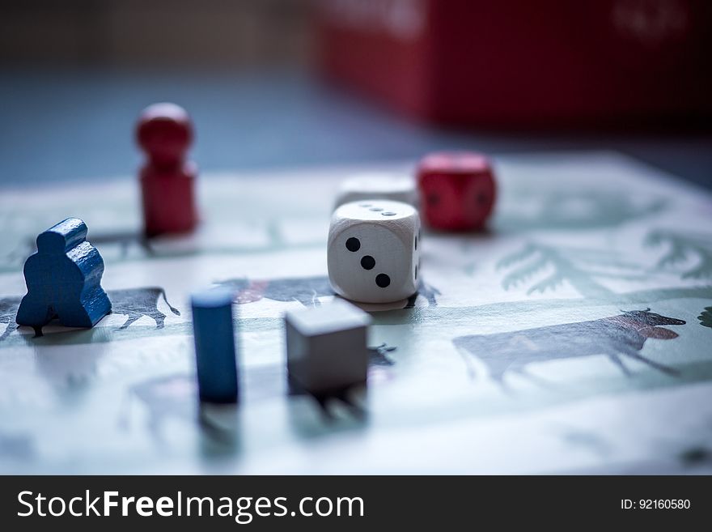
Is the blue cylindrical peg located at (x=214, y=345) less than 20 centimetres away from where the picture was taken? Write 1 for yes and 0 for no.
1

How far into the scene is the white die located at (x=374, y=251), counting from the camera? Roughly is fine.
From where the picture was taken, the white die located at (x=374, y=251) is about 19 centimetres away.

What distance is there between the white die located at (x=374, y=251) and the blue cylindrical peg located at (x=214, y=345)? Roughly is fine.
From the white die located at (x=374, y=251) to the blue cylindrical peg located at (x=214, y=345) it is 4 centimetres.

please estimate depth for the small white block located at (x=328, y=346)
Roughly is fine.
Measured from the camera, the small white block located at (x=328, y=346) is 17 centimetres away.

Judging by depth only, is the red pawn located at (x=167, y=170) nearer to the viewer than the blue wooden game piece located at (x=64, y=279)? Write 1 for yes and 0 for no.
0

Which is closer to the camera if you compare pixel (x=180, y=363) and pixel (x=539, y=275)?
Between pixel (x=180, y=363) and pixel (x=539, y=275), the one that comes first in depth is pixel (x=180, y=363).

